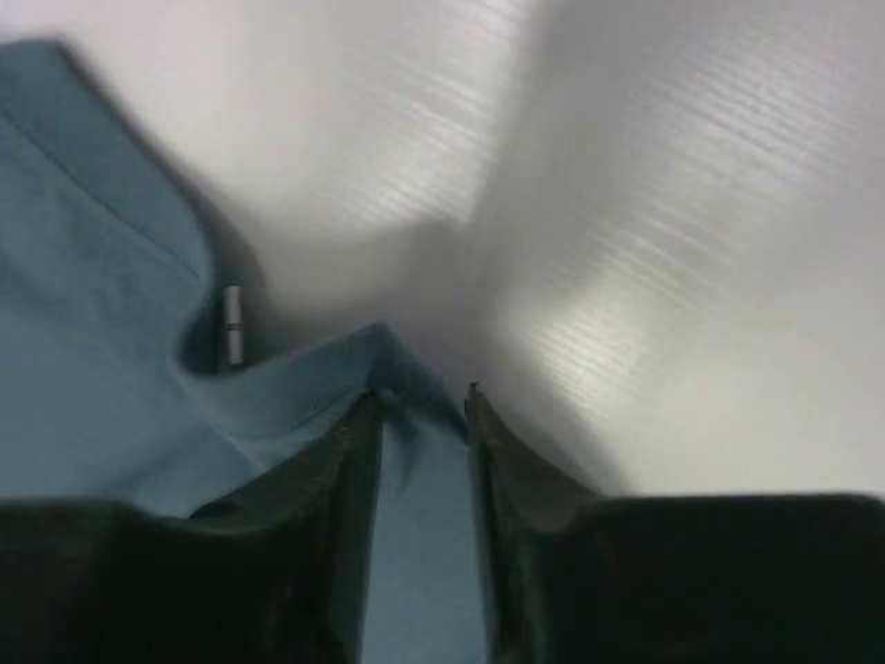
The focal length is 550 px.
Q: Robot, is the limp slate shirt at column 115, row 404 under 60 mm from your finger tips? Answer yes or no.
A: No
